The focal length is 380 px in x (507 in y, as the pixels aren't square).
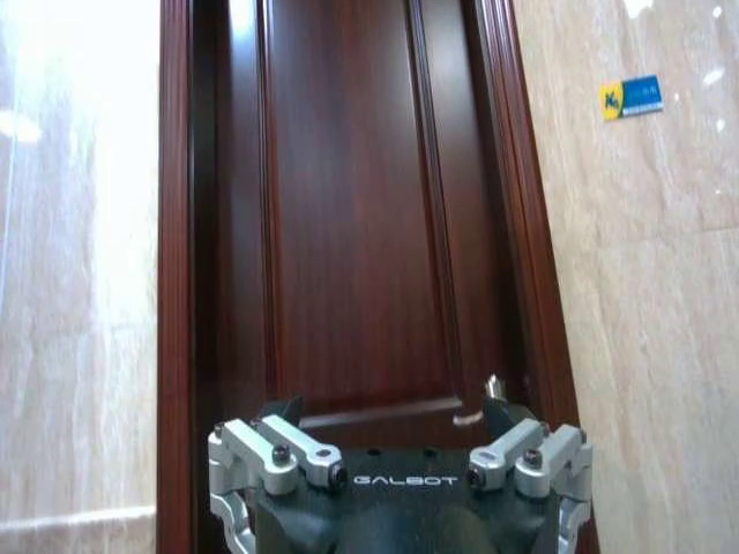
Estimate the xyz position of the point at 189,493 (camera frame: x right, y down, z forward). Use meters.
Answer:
(-0.366, 0.318, 0.741)

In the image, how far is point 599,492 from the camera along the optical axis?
67.7cm

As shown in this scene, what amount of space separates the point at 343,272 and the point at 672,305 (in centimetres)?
67.4

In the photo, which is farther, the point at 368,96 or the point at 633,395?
the point at 368,96

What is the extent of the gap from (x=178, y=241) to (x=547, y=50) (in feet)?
2.873

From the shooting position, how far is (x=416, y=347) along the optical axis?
0.861 meters

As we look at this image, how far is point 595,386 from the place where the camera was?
28.08 inches

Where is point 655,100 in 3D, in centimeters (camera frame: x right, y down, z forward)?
(58.0, -27.6, 77.7)

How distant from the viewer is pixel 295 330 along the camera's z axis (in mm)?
902

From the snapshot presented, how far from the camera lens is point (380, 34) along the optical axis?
1.007 metres

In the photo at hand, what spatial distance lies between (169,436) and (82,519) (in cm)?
24.4

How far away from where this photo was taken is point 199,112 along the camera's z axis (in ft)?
3.045

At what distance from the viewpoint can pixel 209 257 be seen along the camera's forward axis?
0.892 m

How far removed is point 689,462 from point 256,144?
3.504 ft

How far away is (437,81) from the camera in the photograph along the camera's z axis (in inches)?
37.72

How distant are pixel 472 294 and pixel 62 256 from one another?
3.160 ft

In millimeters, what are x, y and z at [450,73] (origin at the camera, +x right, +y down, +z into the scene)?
(193, -392, 956)

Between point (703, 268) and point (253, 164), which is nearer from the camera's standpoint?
point (703, 268)

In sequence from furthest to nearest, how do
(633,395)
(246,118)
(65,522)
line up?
1. (246,118)
2. (65,522)
3. (633,395)

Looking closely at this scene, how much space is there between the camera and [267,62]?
1.037 meters

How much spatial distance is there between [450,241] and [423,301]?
0.410 feet

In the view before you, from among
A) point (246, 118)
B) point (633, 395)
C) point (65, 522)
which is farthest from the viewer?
point (246, 118)
